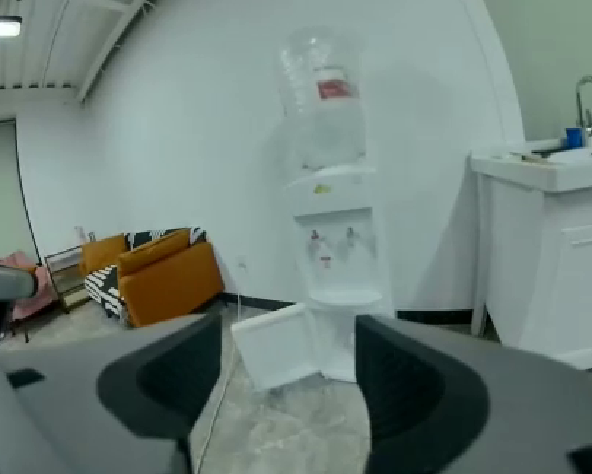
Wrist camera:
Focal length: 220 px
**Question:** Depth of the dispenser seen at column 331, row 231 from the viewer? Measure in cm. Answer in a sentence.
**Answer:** The z-distance from the camera to the dispenser seen at column 331, row 231 is 69.2 cm.

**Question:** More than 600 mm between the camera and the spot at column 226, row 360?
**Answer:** yep

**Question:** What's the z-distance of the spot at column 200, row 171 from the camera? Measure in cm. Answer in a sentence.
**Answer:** The distance from the camera to the spot at column 200, row 171 is 138.0 cm.

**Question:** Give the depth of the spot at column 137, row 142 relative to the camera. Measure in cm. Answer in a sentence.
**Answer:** Measured from the camera, the spot at column 137, row 142 is 165.5 cm away.

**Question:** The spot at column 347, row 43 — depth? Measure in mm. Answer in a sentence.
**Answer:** In this image, the depth of the spot at column 347, row 43 is roughly 550 mm.

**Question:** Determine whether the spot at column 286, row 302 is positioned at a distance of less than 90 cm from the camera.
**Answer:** nope

